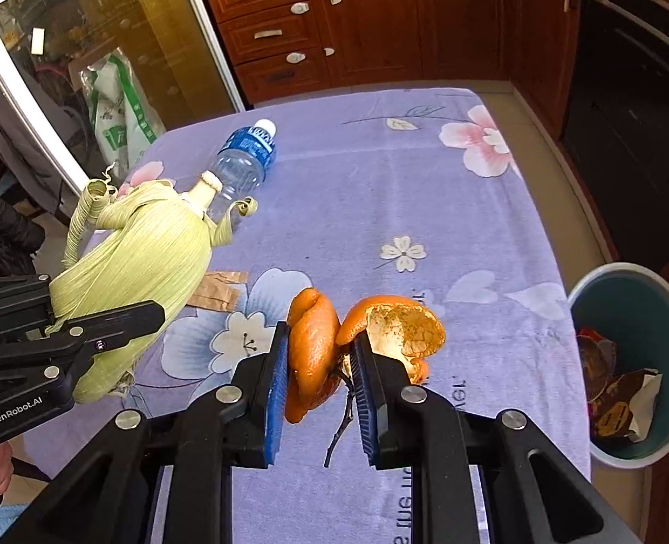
<question>In this photo, does pixel column 182, row 361 lie less than 0.6 m from the point the shot was taken from? (yes/no)</question>
<answer>Yes</answer>
<question>In this photo, does pixel column 347, row 246 lie less than 0.7 m from the point the shot was taken from? (yes/no)</question>
<answer>Yes</answer>
<question>In this photo, does pixel column 148, row 308 lie less than 0.07 m from the point the shot was taken from? (yes/no)</question>
<answer>No</answer>
<question>In this photo, does pixel column 439, row 454 lie less than 0.026 m from the point the shot was taken from? (yes/no)</question>
<answer>No</answer>
